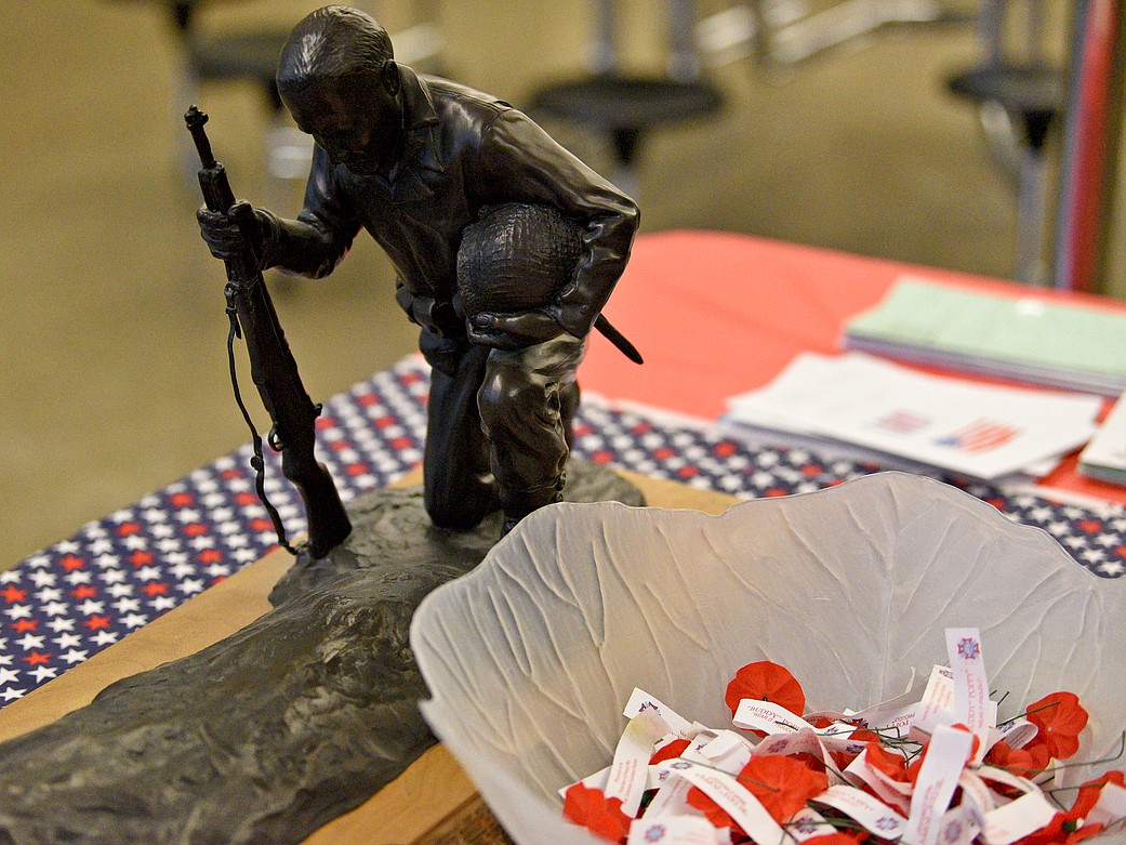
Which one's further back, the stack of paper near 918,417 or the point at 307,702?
the stack of paper near 918,417
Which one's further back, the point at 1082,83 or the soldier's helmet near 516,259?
the point at 1082,83
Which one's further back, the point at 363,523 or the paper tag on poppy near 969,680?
the point at 363,523
